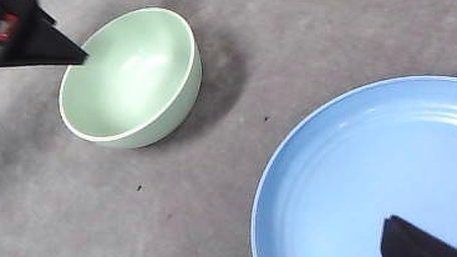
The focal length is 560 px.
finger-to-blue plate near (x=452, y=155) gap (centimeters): 30.3
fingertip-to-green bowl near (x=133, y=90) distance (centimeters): 41.6
